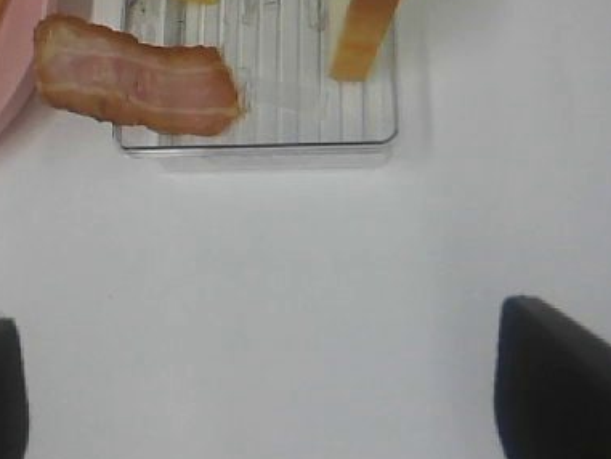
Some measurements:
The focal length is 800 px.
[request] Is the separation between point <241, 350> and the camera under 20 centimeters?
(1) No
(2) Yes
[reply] (1) No
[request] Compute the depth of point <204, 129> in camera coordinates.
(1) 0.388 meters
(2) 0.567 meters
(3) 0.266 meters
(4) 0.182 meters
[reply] (1) 0.388 meters
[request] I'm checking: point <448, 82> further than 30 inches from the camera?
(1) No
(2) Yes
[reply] (1) No
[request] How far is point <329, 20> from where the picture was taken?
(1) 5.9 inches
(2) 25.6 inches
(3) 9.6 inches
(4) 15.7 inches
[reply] (4) 15.7 inches
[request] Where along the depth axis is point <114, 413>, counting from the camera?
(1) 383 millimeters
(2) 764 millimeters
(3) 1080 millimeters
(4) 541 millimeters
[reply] (1) 383 millimeters
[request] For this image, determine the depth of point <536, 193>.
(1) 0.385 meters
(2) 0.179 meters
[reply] (1) 0.385 meters
